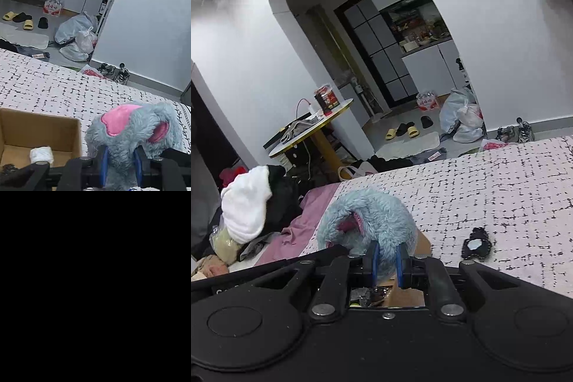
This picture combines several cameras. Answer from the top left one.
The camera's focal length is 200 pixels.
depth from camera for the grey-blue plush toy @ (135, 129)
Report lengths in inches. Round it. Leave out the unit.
5
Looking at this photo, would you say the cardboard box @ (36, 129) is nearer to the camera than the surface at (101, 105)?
Yes.
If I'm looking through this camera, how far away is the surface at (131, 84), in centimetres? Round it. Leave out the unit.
164
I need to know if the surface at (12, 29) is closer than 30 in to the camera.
No.
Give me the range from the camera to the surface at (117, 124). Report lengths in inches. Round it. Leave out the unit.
6
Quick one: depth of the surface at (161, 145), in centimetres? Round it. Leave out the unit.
15
